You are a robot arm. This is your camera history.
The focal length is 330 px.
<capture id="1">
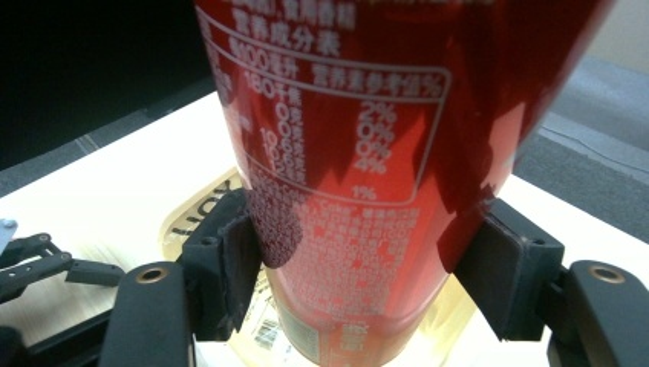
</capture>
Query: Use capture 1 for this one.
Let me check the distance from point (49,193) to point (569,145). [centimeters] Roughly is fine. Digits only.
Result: 167
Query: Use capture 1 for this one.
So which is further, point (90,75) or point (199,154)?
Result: point (90,75)
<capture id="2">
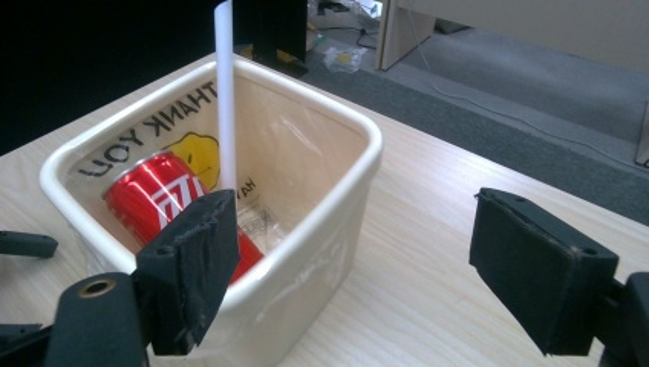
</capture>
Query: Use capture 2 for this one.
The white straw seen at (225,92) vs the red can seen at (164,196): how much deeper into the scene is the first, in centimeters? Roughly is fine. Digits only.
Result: 4
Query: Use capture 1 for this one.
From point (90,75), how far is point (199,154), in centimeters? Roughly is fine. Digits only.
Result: 102
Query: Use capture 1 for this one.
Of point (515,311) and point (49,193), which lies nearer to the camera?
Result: point (515,311)
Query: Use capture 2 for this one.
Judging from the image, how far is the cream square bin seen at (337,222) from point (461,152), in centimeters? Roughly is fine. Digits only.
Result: 28
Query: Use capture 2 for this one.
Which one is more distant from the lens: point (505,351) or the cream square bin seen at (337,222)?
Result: point (505,351)
